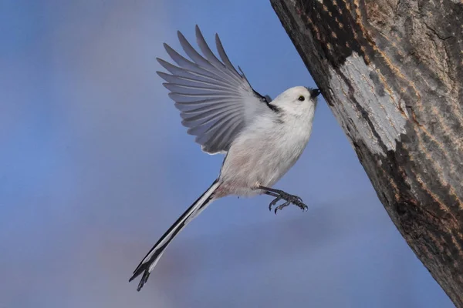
For the spot at (303,130) versus the spot at (433,143), the deeper object is the spot at (303,130).
Along the camera's viewing axis, the bird located at (233,132) is 47.0 cm out.
The distance from the camera to the spot at (459,148) is 32.5 cm.
The Euclidean distance from the spot at (303,130) to the spot at (433,143) measures 13.9 cm.
